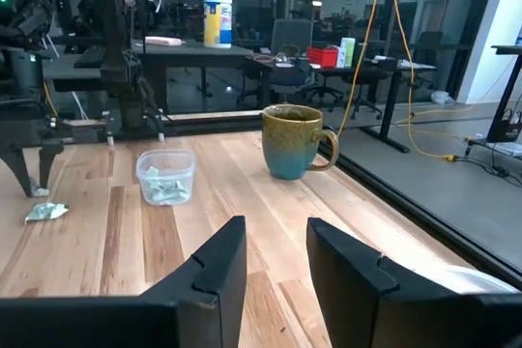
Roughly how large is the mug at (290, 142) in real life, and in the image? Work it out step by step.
Physical span: about 12.1 cm
Edge pixels: (262, 142), (337, 142)
Apparent span = 337 - 262 = 75 px
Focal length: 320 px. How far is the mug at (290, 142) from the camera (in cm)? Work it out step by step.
Depth = focal length * physical span / apparent span = 320 * 12.1 / 75 = 51.6 cm
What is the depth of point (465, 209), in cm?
210.2
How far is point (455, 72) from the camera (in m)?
4.345
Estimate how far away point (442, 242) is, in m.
0.404
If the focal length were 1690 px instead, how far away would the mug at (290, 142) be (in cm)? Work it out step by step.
Depth = focal length * physical span / apparent span = 1690 * 12.1 / 75 = 272.7 cm
